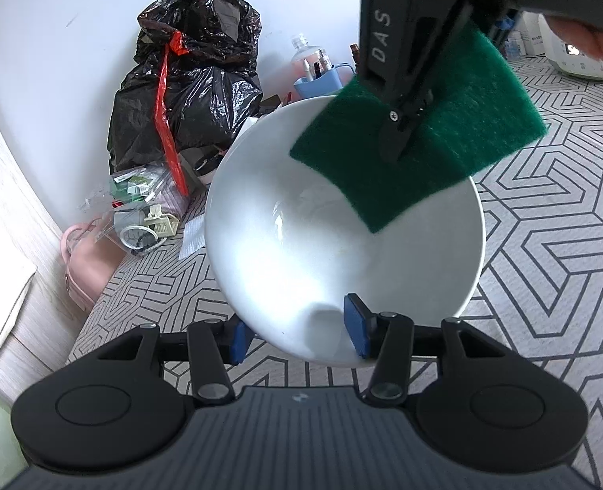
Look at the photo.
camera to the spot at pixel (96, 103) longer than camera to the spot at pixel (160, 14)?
Yes.
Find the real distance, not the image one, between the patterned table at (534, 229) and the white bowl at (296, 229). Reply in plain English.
Just about 0.16 metres.
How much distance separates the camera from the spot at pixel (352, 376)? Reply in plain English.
Around 0.15 metres.
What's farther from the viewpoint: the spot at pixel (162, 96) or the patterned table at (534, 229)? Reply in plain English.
The spot at pixel (162, 96) is the farther one.
